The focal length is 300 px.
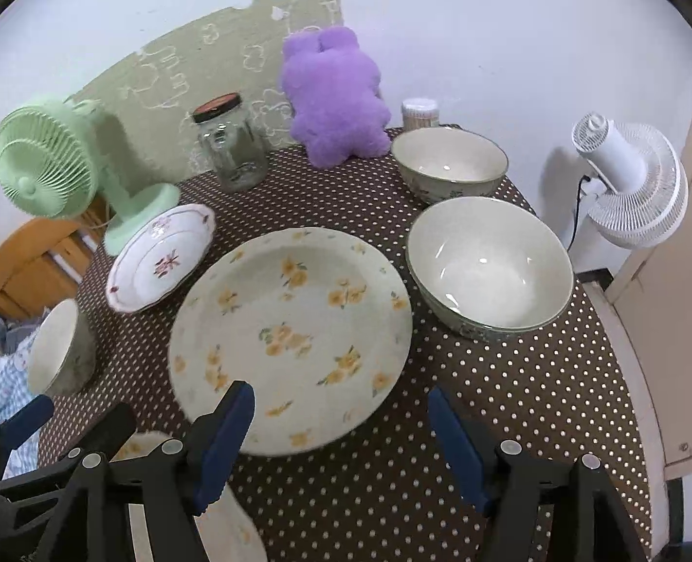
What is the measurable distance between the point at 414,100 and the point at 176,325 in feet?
1.377

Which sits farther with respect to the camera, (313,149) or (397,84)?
(397,84)

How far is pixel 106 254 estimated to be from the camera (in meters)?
0.403

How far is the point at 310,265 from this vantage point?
274 mm

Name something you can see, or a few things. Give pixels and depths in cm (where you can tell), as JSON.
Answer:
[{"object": "glass jar", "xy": [230, 143]}, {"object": "large yellow-flowered plate", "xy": [289, 326], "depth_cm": 25.1}, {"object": "green fan", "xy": [60, 165]}, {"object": "purple plush toy", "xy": [337, 97], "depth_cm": 34.0}, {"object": "white fan", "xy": [629, 180]}, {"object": "cotton-swab tub", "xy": [420, 114], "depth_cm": 36.6}]

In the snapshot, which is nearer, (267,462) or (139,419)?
(267,462)

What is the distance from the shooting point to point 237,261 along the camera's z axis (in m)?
0.273

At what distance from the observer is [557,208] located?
0.659 metres

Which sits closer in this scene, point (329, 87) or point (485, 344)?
point (485, 344)

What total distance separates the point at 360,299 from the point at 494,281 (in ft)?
0.372

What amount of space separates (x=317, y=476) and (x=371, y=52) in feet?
1.766

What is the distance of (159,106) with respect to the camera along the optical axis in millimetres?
373

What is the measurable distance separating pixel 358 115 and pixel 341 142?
0.147ft

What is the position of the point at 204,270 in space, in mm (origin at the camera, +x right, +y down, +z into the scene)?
(-164, -14, 322)

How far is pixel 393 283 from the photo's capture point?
0.232m

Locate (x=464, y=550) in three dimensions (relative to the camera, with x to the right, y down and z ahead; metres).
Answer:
(0.082, 0.177, 0.128)

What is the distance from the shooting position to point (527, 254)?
0.208 m

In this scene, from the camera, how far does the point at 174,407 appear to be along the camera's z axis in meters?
0.222
